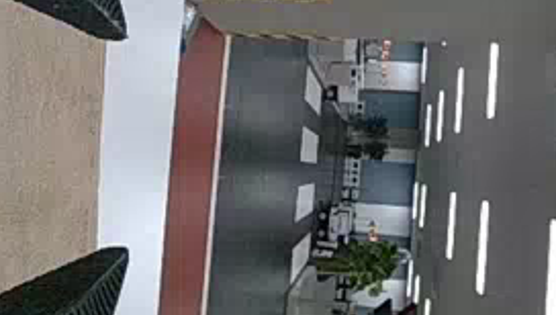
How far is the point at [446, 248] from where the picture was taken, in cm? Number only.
863.7

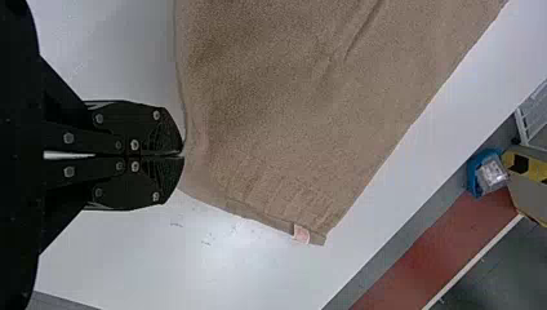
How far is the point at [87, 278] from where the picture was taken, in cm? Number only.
30.6

